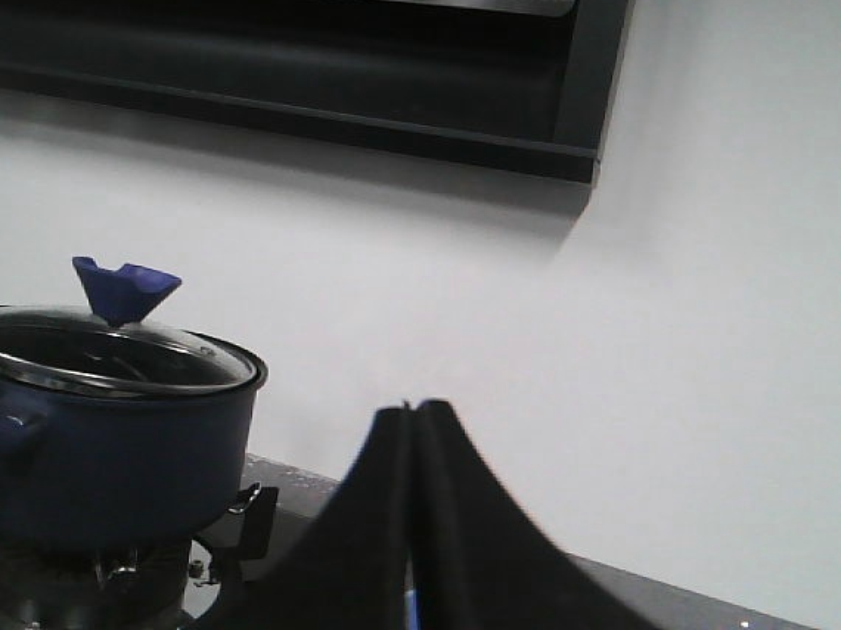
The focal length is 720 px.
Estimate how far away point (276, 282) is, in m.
0.698
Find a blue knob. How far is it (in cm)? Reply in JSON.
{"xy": [126, 294], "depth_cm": 41.3}
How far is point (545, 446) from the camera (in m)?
0.616
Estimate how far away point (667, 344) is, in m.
0.584
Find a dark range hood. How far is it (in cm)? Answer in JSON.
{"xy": [461, 40], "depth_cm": 60.0}
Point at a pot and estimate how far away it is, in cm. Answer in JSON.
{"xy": [96, 427], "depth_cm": 35.6}
